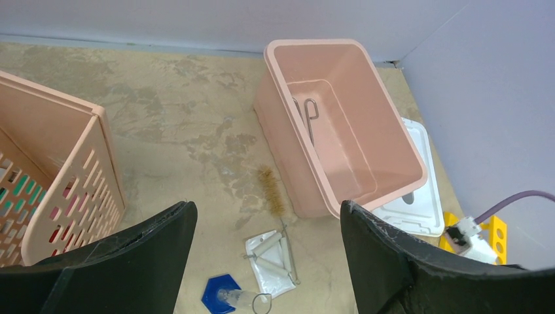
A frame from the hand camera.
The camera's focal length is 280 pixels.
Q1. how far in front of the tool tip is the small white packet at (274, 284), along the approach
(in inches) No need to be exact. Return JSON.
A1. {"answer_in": 3}

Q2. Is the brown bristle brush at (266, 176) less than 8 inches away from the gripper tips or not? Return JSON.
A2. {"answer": false}

